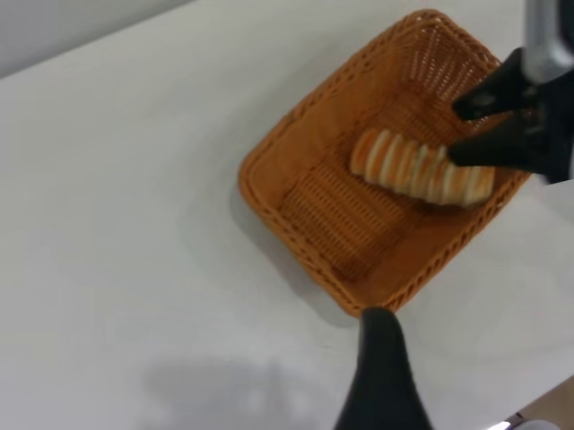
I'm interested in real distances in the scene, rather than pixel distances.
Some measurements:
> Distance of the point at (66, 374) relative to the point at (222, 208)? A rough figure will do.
Going straight from the point at (222, 208) to the point at (66, 374) covers 0.23 meters.
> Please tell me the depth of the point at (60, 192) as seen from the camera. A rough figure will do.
From where the picture was taken, the point at (60, 192) is about 0.58 meters away.
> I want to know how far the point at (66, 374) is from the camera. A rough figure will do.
The distance between the camera and the point at (66, 374) comes out to 0.54 meters.
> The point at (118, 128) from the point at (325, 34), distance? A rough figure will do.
The distance separating the point at (118, 128) and the point at (325, 34) is roughly 0.27 meters.
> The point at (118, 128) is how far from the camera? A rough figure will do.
Looking through the camera, the point at (118, 128) is about 0.61 meters away.
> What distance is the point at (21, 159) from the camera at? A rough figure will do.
The camera sees the point at (21, 159) at a depth of 0.59 meters.
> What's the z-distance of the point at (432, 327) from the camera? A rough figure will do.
The point at (432, 327) sits 0.59 meters from the camera.
